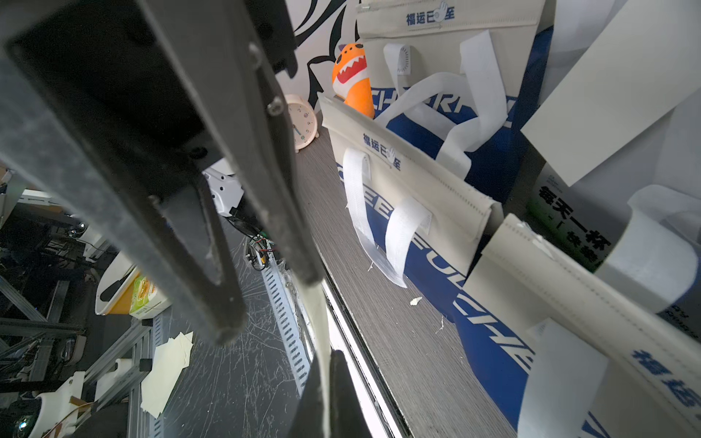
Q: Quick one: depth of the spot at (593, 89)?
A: Somewhere near 182 millimetres.
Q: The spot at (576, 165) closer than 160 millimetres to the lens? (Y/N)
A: N
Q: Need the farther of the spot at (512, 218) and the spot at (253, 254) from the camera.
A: Probably the spot at (253, 254).
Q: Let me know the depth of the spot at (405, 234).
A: Approximately 194 millimetres.
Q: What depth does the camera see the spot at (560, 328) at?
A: Its depth is about 123 millimetres.
